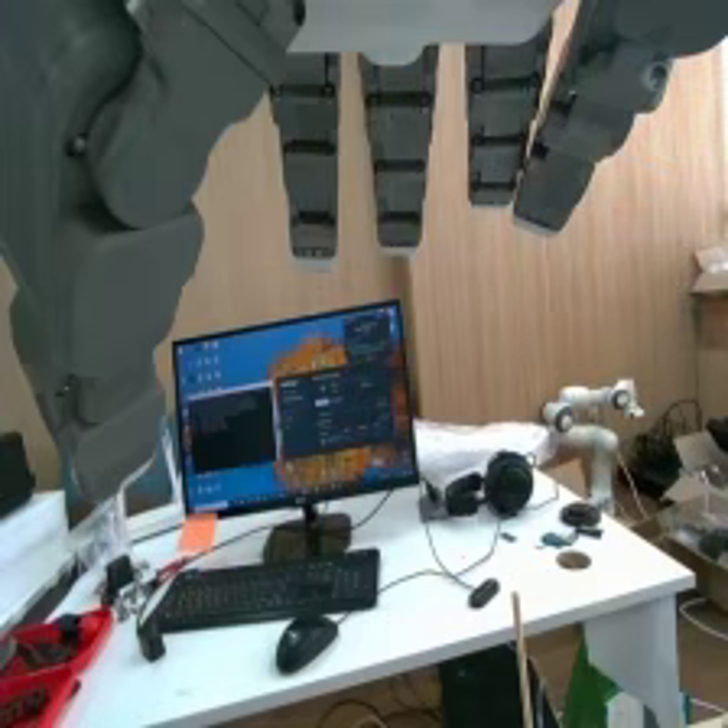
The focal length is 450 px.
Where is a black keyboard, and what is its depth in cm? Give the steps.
Pixel: (349, 583)
Opposite edges: (162, 603), (378, 578)
Size in pixels = sqrt((378 - 162)**2 + (603 - 578)**2) = 217 px
Real size ~ 43.4 cm
Distance from the camera = focal length * real size / size in pixels = 450 * 43.4 / 217 = 90.0 cm
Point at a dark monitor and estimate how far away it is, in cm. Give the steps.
Pixel: (310, 411)
Opposite edges: (178, 434), (411, 410)
Size in pixels = sqrt((411 - 178)**2 + (434 - 410)**2) = 234 px
Real size ~ 54.7 cm
Distance from the camera = focal length * real size / size in pixels = 450 * 54.7 / 234 = 105.2 cm
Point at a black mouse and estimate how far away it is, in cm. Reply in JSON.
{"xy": [303, 638], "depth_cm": 69.5}
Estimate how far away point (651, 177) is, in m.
2.814
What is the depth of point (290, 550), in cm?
100.7
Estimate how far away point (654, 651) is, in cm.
73.7
